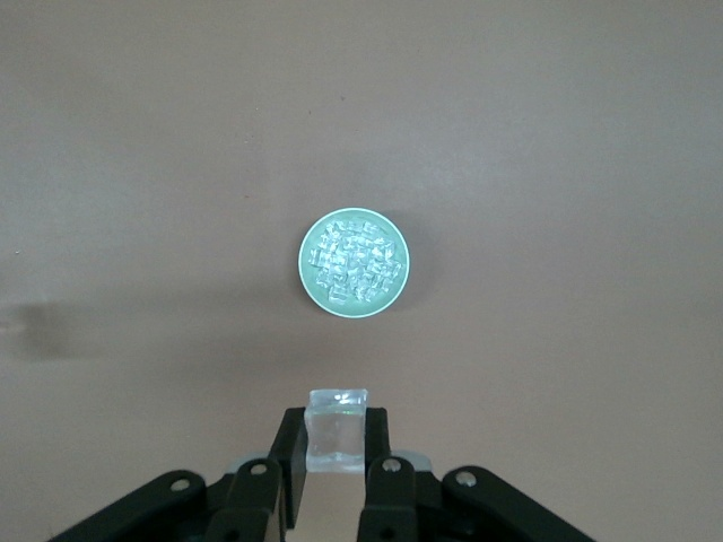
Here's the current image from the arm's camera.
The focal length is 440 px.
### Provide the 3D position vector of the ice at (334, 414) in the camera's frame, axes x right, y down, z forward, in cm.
-1.0, 4.6, 14.3

